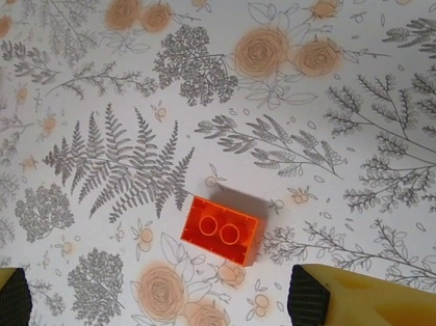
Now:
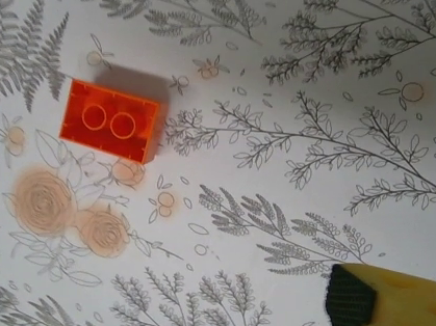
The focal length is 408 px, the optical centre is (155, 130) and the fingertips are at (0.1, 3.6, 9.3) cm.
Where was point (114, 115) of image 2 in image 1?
[223, 225]
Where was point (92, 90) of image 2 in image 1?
[207, 205]
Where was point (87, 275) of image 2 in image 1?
out of view
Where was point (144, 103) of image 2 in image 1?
[247, 218]
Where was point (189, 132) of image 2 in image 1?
[283, 245]
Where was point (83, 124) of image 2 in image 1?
[199, 230]
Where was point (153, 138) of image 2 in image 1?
[253, 247]
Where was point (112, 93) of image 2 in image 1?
[223, 209]
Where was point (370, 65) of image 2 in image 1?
out of view
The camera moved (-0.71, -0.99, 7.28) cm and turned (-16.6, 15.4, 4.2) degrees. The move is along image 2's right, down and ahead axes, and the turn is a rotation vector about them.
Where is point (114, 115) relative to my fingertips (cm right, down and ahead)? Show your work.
Same point in image 1: (223, 225)
Lens distortion: small, but the parallax is too slight for a reliable depth
Depth ≈ 20.3 cm
Right of the camera = (x - centre x) × depth / focal length = (114 - 155) × 20.3 / 408 = -2.0 cm
Down from the camera = (y - centre y) × depth / focal length = (115 - 130) × 20.3 / 408 = -0.7 cm
Offset = (right, down, depth) - fingertips = (-2.0, -0.7, 20.3) - (0.1, 3.6, 9.3) = (-2.1, -4.3, 11.0) cm
Would closing now pinch that exact spot? no
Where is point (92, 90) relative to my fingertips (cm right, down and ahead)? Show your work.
Same point in image 1: (207, 205)
Lens distortion: small
With the camera's turn undone = (207, 205) rotated by (16.6, -15.4, -4.2) degrees = (97, 85)
Shift in x = 97 - 92 = 5 px, too small to triangulate
Depth ≈ 20.6 cm
Right of the camera = (x - centre x) × depth / focal length = (92 - 155) × 20.6 / 408 = -3.2 cm
Down from the camera = (y - centre y) × depth / focal length = (90 - 130) × 20.6 / 408 = -2.0 cm
Offset = (right, down, depth) - fingertips = (-3.2, -2.0, 20.6) - (0.1, 3.6, 9.3) = (-3.3, -5.6, 11.3) cm
Would closing now pinch that exact spot? no
